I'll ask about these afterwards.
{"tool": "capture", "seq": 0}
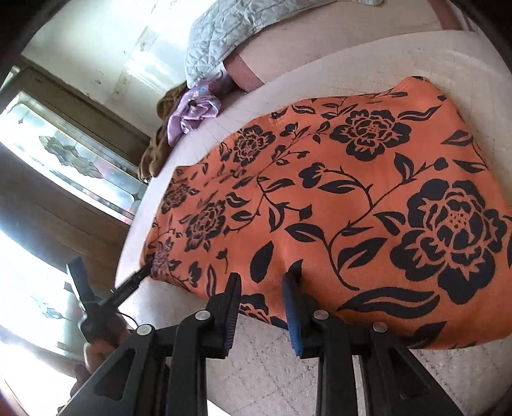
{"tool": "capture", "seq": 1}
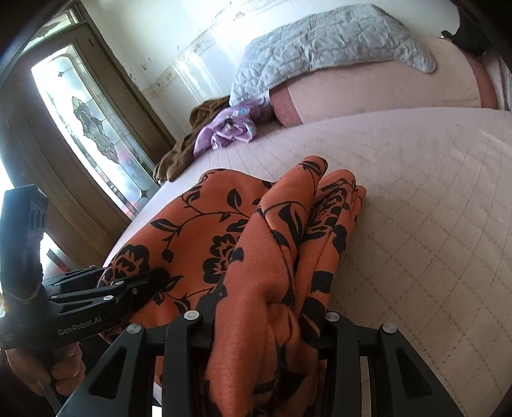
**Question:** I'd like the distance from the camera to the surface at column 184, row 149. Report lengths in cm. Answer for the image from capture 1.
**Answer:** 71.1

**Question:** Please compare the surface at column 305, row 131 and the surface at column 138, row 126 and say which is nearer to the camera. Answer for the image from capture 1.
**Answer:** surface at column 305, row 131

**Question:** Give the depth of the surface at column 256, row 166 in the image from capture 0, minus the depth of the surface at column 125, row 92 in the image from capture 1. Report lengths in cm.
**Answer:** -58.3

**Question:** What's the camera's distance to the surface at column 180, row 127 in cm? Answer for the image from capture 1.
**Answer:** 114.9

